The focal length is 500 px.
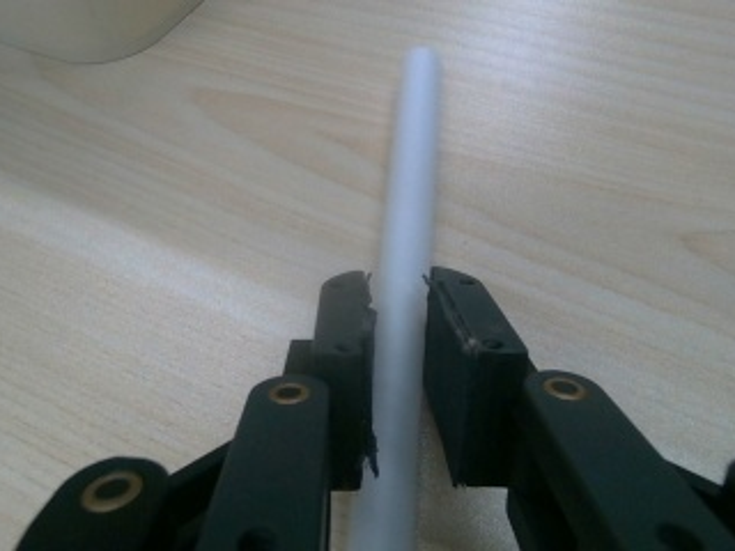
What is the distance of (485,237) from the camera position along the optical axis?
0.424 feet

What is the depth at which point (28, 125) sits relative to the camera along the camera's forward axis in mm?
153

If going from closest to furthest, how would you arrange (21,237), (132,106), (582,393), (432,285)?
1. (582,393)
2. (432,285)
3. (21,237)
4. (132,106)

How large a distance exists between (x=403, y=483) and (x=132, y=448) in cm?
6.2

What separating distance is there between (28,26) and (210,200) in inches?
3.63

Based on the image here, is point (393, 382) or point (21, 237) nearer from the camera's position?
point (393, 382)

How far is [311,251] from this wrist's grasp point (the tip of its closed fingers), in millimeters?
28

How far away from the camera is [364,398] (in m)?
0.074

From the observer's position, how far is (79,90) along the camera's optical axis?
16.0cm

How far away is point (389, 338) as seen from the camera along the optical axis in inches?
3.59

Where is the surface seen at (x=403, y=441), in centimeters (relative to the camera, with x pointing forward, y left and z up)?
(8.2, -0.6, -2.7)

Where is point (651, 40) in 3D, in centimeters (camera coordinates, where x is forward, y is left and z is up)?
(16.4, -9.2, 7.7)

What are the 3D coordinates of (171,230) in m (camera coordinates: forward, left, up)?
(0.132, 0.053, 0.012)

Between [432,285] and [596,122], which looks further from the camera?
[596,122]

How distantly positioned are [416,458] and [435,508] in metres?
0.017

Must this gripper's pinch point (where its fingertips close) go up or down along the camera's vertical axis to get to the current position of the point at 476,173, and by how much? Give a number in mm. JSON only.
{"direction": "up", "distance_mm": 35}

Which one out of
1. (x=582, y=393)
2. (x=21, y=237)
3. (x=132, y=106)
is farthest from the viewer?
(x=132, y=106)

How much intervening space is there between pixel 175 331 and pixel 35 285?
41 mm

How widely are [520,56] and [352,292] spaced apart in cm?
11.6

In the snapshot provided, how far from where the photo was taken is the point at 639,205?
0.133 metres

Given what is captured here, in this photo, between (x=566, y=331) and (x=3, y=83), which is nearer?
(x=566, y=331)

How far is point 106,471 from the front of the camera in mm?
56

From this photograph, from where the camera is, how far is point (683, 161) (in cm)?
14.0

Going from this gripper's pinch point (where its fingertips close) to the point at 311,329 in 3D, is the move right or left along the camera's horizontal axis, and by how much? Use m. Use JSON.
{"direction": "left", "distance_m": 0.018}

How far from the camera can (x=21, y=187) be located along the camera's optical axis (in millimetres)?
141

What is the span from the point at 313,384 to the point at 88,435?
6.9cm

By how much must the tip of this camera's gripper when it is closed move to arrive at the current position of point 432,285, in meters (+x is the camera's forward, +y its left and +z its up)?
(-0.023, -0.007, 0.005)
